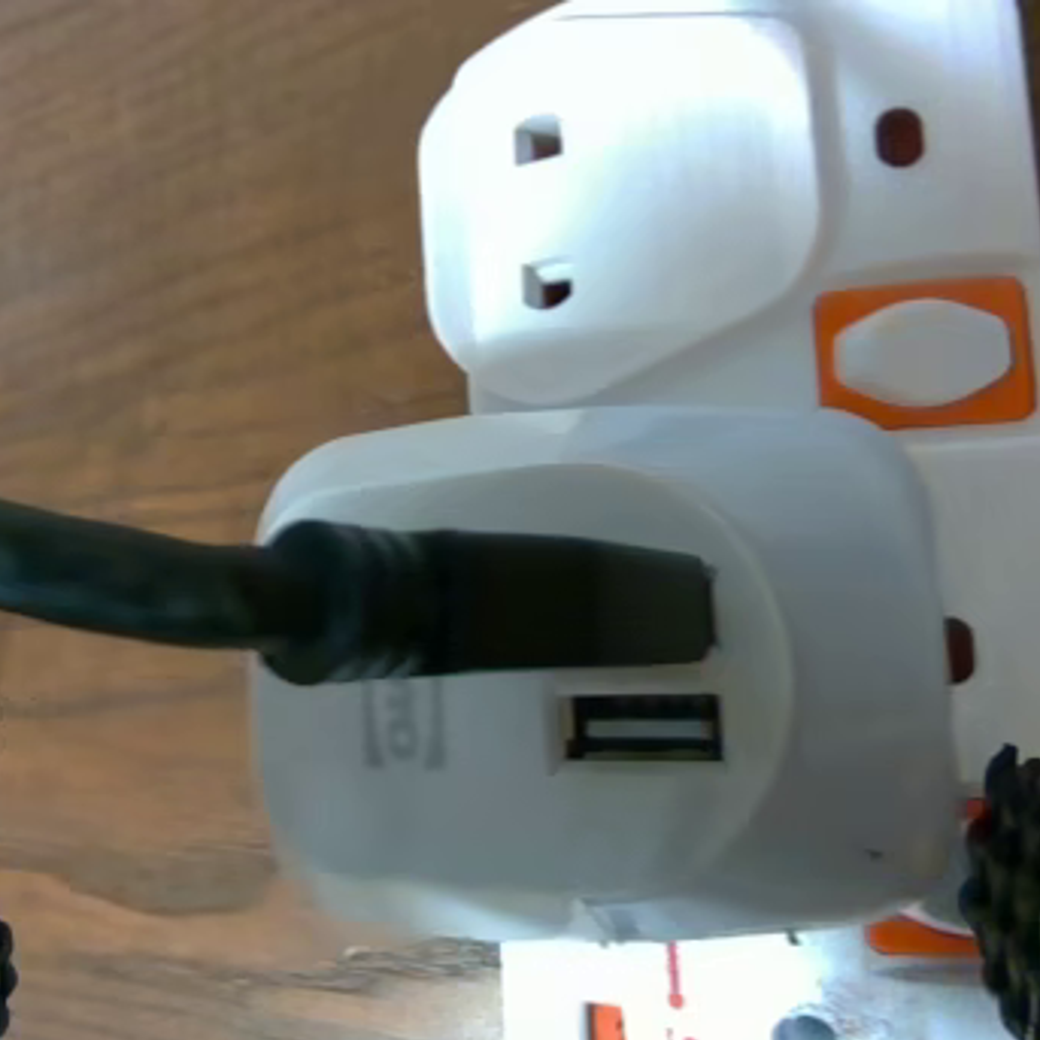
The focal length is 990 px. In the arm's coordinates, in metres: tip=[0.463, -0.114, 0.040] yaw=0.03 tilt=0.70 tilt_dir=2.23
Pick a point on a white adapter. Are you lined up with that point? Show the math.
White adapter: at (711, 798)
Going straight down, the gripper lands at: (446, 901)
Gap right in the image ≈ 0.027 m
Gap up in the image ≈ 0.012 m
Image right, in the arm's axes = (cos(yaw), sin(yaw)) = (cos(0.03), sin(0.03)) = (1.000, 0.030)
Image up, in the arm's axes = (-sin(yaw), cos(yaw)) = (-0.030, 1.000)
Move = gap right × image right + gap up × image up = 0.027 × (1.000, 0.030) + 0.012 × (-0.030, 1.000) = (0.027, 0.013) m
New position = tip + move = (0.463, -0.114) + (0.027, 0.013) = (0.490, -0.101) m
Length of the move = √(0.027² + 0.013²) = 0.030 m
Lined up (within 0.02 m)? 0.030 ≥ 0.02, so no
